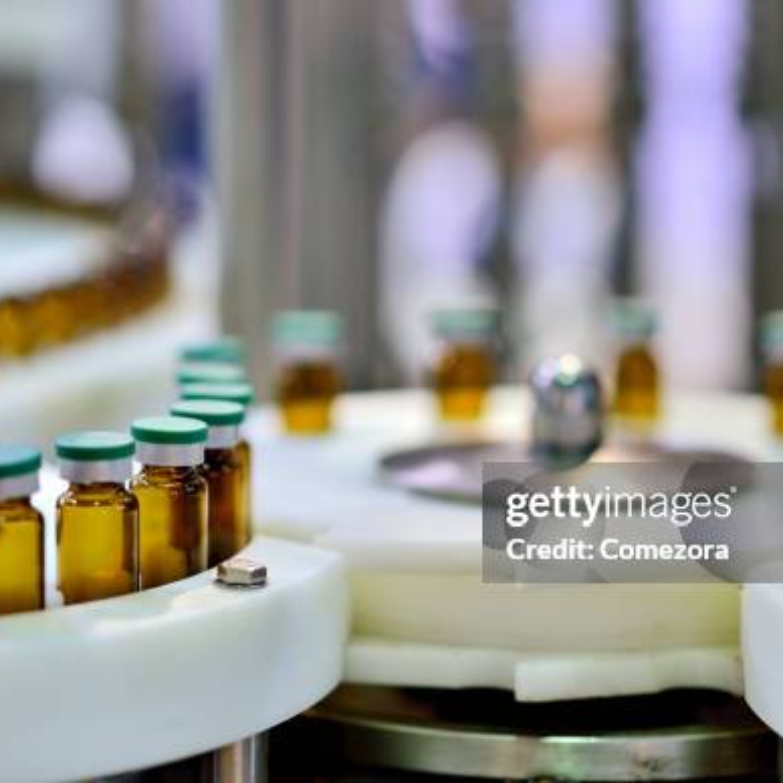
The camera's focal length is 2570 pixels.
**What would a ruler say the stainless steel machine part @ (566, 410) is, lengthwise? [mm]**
35 mm

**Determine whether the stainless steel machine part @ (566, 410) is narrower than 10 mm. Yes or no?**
No

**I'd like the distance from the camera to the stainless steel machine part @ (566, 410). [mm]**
813 mm

